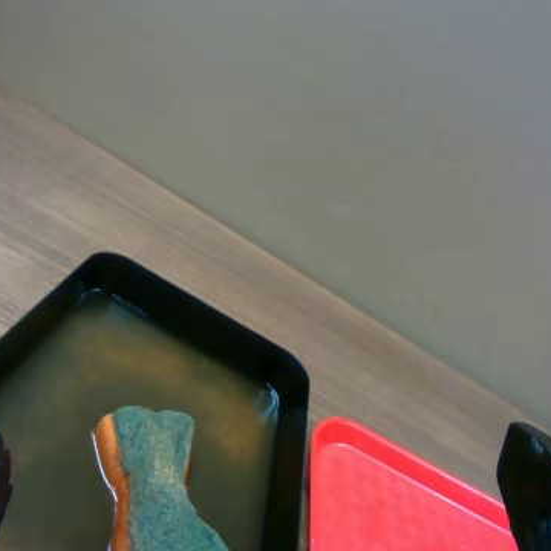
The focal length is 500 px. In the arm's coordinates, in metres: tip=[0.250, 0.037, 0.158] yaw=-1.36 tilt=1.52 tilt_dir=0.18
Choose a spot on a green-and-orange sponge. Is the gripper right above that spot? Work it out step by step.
Green-and-orange sponge: pixel (158, 475)
Where the gripper would land: below the picture
Error right in the picture ≈ 0.027 m
Error up in the picture ≈ 0.103 m
Picture right, in the arm's axes = (cos(yaw), sin(yaw)) = (cos(-1.36), sin(-1.36)) = (0.209, -0.978)
Picture up, in the arm's axes = (-sin(yaw), cos(yaw)) = (0.978, 0.209)
Move = error right * picture right + error up * picture up = 0.027 * (0.209, -0.978) + 0.103 * (0.978, 0.209) = (0.106, -0.005) m
New position = tip + move = (0.250, 0.037) + (0.106, -0.005) = (0.356, 0.032) m
Distance to move = sqrt(0.106^2 + (-0.005)^2) = 0.106 m
Lined up (within 0.02 m)? 0.106 >= 0.02, so no
